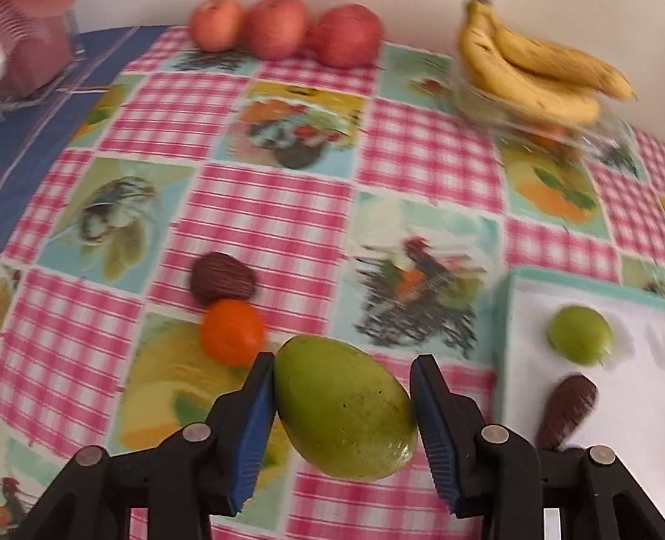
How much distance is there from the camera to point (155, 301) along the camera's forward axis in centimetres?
23.2

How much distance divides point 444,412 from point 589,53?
0.499 m

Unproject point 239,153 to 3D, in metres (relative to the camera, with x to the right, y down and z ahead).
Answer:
(-0.077, -0.096, 0.291)

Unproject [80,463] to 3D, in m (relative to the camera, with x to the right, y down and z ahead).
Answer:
(-0.055, 0.042, 0.059)

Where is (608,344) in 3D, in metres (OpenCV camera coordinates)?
(0.189, 0.053, 0.201)

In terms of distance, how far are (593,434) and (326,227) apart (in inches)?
9.91

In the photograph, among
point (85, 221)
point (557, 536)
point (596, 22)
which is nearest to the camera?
point (557, 536)

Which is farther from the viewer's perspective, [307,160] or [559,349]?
[307,160]

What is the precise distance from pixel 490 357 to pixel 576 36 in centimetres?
41.0

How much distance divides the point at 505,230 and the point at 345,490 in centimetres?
22.2

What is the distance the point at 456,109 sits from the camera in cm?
34.5

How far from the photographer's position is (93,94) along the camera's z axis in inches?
13.14

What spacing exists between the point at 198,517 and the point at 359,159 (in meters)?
0.280

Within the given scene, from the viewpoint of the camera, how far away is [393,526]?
0.178 meters

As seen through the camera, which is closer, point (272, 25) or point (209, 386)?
point (209, 386)

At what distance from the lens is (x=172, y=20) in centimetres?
40.6

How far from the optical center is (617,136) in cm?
26.8

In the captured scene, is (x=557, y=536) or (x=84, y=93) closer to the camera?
(x=557, y=536)

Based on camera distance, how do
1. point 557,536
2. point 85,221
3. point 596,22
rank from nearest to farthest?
1. point 557,536
2. point 85,221
3. point 596,22

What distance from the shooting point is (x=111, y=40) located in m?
0.393

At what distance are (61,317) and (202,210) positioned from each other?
0.138 m

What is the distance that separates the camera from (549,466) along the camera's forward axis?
6.4cm

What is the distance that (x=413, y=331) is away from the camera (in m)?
0.236
